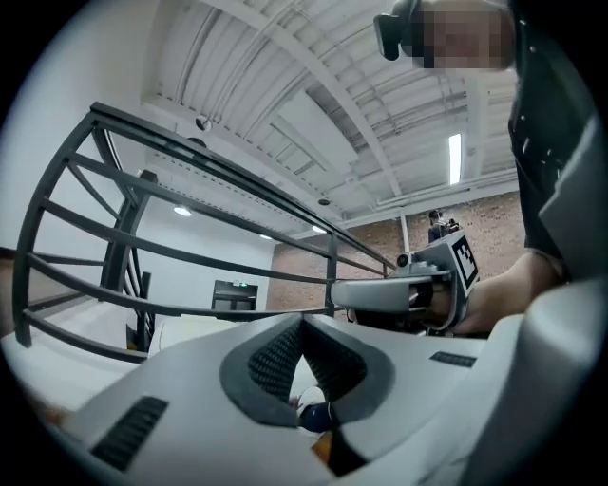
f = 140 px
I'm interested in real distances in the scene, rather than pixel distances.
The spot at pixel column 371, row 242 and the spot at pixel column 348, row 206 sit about 1.27 m from each other.
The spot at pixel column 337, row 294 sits 0.13 m from the camera.
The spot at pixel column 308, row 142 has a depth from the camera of 2.19 m.
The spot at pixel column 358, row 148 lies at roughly 2.37 m from the camera.
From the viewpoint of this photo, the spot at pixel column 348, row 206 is 4.12 m away.
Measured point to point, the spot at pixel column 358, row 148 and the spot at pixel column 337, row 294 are 3.07 m apart.
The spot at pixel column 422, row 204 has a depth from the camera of 2.97 m.
